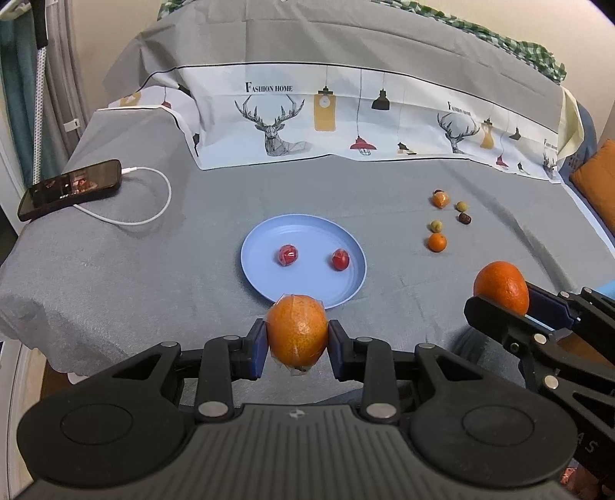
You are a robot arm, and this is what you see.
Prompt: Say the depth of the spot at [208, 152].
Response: 0.641 metres

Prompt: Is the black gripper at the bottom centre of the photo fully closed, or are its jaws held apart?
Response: Partly open, around an orange item.

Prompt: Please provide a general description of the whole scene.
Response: A surface covered with a grey cloth holds a pale blue plate with two small red items, and several other small round items lie to its right. A phone with a white cable rests on the left, and the cloth has a white border decorated with deer and lamps. In the foreground, a black gripper holds an orange item, while another black gripper with an orange item is visible on the right.

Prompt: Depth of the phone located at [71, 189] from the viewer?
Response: 0.275 metres

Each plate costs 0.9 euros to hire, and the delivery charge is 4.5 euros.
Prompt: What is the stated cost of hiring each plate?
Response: The stated cost of hiring each plate is 0.9 euros.

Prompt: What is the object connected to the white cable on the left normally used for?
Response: It is normally used for making calls, sending messages and running applications.

